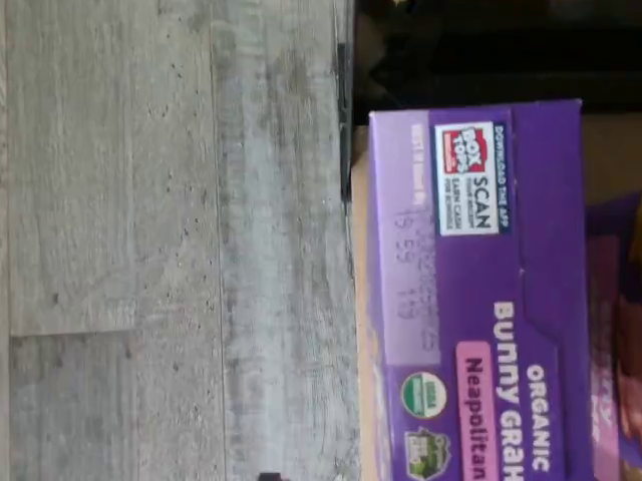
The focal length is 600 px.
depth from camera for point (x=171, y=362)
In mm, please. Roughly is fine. 402
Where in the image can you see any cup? Not in this picture.
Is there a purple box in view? Yes.
